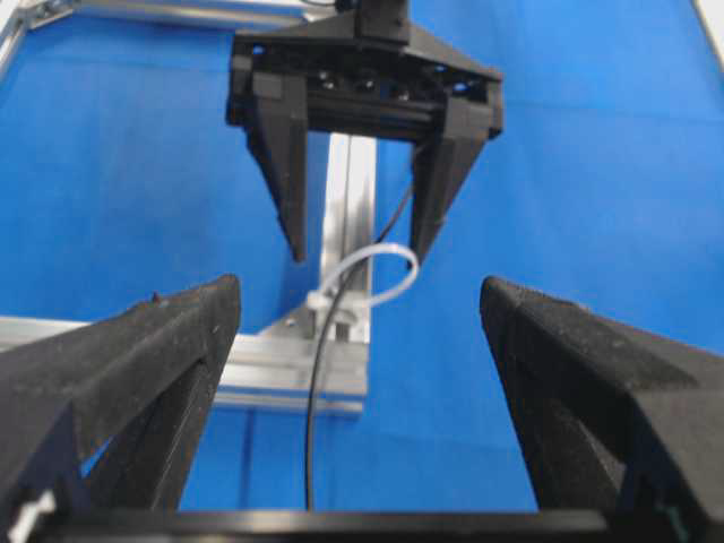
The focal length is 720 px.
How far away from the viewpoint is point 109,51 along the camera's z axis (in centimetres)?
54.6

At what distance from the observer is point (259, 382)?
361 mm

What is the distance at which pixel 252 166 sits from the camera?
489 mm

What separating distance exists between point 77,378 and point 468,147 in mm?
271

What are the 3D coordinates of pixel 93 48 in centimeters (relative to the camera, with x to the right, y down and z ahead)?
(-19.5, -16.6, 54.6)

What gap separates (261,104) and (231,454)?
0.175m

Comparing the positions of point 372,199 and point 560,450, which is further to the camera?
point 372,199

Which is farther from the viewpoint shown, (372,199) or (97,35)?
(97,35)

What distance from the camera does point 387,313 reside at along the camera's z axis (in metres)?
0.428

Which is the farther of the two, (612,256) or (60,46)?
(60,46)

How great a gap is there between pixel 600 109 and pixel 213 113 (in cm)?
30.1

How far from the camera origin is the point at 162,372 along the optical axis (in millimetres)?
111

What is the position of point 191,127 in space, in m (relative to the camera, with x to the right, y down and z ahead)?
(-0.111, -0.098, 0.506)

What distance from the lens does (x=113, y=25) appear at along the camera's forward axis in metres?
0.565

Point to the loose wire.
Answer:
[309,453]

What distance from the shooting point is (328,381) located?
36.4cm

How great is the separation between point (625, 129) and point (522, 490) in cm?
31.6

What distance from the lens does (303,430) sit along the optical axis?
37.5cm
